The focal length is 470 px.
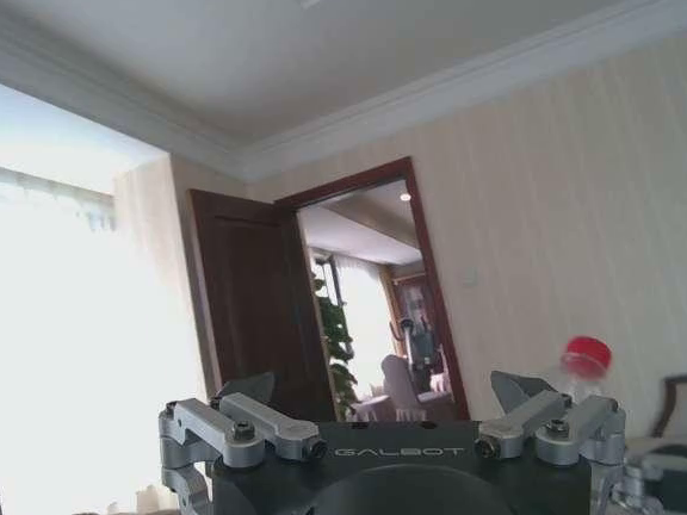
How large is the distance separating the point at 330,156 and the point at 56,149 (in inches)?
57.06

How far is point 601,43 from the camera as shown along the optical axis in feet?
7.81

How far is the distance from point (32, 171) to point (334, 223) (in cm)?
168.4

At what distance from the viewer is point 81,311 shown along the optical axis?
2.80 metres

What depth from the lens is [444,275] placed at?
2628 mm

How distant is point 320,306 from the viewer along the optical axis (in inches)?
131.35

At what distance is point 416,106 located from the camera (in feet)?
9.02

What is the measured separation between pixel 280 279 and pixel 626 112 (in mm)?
2045

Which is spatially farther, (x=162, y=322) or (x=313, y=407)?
(x=313, y=407)

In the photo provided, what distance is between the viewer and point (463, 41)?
7.998 feet

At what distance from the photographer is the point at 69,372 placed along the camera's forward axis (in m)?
2.62

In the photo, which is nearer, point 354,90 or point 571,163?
point 571,163

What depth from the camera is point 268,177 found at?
311.0 cm

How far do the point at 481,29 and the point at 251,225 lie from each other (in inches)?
62.50

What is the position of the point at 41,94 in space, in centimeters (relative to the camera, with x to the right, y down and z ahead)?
(-115.8, -62.3, 185.4)

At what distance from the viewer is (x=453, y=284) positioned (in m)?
2.60

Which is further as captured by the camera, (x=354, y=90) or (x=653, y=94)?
(x=354, y=90)

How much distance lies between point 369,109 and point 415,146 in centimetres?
38.0

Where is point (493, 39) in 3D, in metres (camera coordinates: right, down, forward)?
(0.788, -1.144, 2.471)

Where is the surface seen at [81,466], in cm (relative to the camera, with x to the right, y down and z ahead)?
(-141.3, 113.3, 253.4)

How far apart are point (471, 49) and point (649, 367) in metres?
1.86
